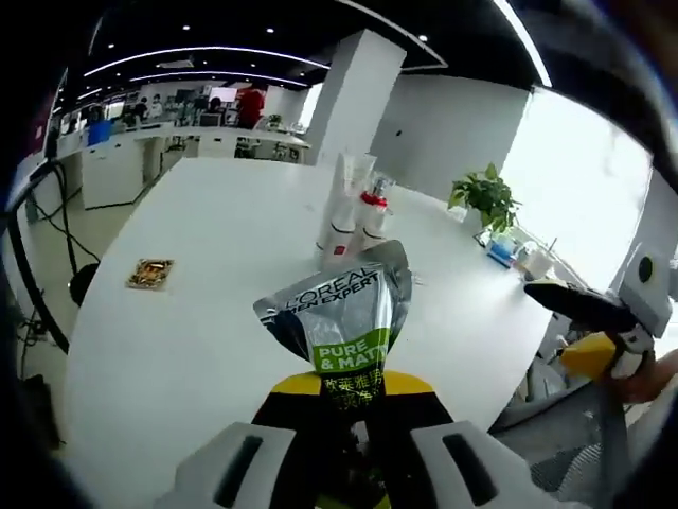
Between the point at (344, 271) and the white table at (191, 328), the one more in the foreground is the point at (344, 271).
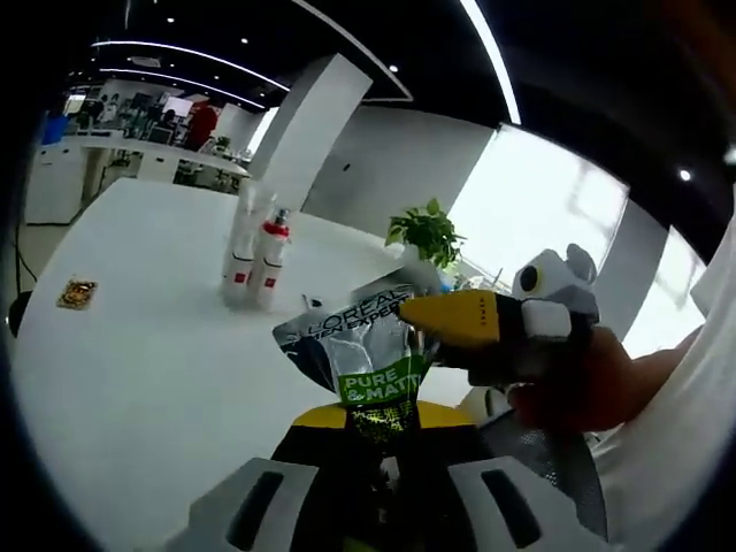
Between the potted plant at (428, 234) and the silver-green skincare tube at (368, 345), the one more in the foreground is the silver-green skincare tube.
